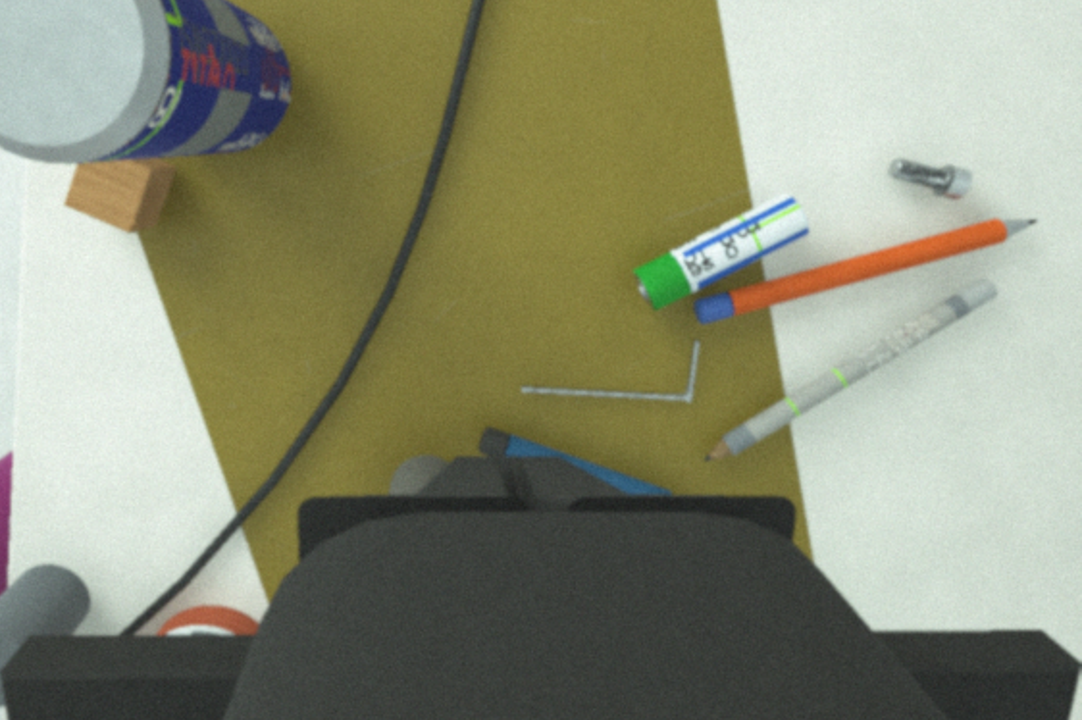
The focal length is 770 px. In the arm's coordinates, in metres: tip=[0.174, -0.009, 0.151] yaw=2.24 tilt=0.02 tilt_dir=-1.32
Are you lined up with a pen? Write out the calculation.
Pen: at (857, 268)
Where the gripper would land: (477, 268)
Gap right in the picture ≈ 0.149 m
Gap up in the picture ≈ 0.003 m
Picture right, in the arm's axes = (cos(yaw), sin(yaw)) = (cos(2.24), sin(2.24)) = (-0.620, 0.784)
Picture up, in the arm's axes = (-sin(yaw), cos(yaw)) = (-0.784, -0.620)
Move = gap right * picture right + gap up * picture up = 0.149 * (-0.620, 0.784) + 0.003 * (-0.784, -0.620) = (-0.095, 0.115) m
New position = tip + move = (0.174, -0.009) + (-0.095, 0.115) = (0.079, 0.106) m
Distance to move = sqrt((-0.095)^2 + 0.115^2) = 0.149 m
Lined up (within 0.02 m)? 0.149 >= 0.02, so no
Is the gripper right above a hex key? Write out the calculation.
Hex key: at (628, 393)
Where the gripper would land: (477, 268)
Gap right in the picture ≈ 0.063 m
Gap up in the picture ≈ -0.051 m
Picture right, in the arm's axes = (cos(yaw), sin(yaw)) = (cos(2.24), sin(2.24)) = (-0.620, 0.784)
Picture up, in the arm's axes = (-sin(yaw), cos(yaw)) = (-0.784, -0.620)
Move = gap right * picture right + gap up * picture up = 0.063 * (-0.620, 0.784) + (-0.051) * (-0.784, -0.620) = (0.001, 0.081) m
New position = tip + move = (0.174, -0.009) + (0.001, 0.081) = (0.175, 0.072) m
Distance to move = sqrt(0.001^2 + 0.081^2) = 0.081 m
Lined up (within 0.02 m)? 0.081 >= 0.02, so no
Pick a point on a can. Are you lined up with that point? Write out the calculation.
Can: at (93, 47)
Where the gripper would land: (477, 268)
Gap right in the picture ≈ -0.086 m
Gap up in the picture ≈ 0.070 m
Picture right, in the arm's axes = (cos(yaw), sin(yaw)) = (cos(2.24), sin(2.24)) = (-0.620, 0.784)
Picture up, in the arm's axes = (-sin(yaw), cos(yaw)) = (-0.784, -0.620)
Move = gap right * picture right + gap up * picture up = -0.086 * (-0.620, 0.784) + 0.070 * (-0.784, -0.620) = (-0.002, -0.111) m
New position = tip + move = (0.174, -0.009) + (-0.002, -0.111) = (0.172, -0.120) m
Distance to move = sqrt((-0.002)^2 + (-0.111)^2) = 0.111 m
Lined up (within 0.02 m)? 0.111 >= 0.02, so no
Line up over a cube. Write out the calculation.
Cube: at (122, 191)
Where the gripper would land: (477, 268)
Gap right in the picture ≈ -0.129 m
Gap up in the picture ≈ 0.032 m
Picture right, in the arm's axes = (cos(yaw), sin(yaw)) = (cos(2.24), sin(2.24)) = (-0.620, 0.784)
Picture up, in the arm's axes = (-sin(yaw), cos(yaw)) = (-0.784, -0.620)
Move = gap right * picture right + gap up * picture up = -0.129 * (-0.620, 0.784) + 0.032 * (-0.784, -0.620) = (0.055, -0.121) m
New position = tip + move = (0.174, -0.009) + (0.055, -0.121) = (0.229, -0.130) m
Distance to move = sqrt(0.055^2 + (-0.121)^2) = 0.133 m
Lined up before moving (within 0.02 m)? 0.133 >= 0.02, so no
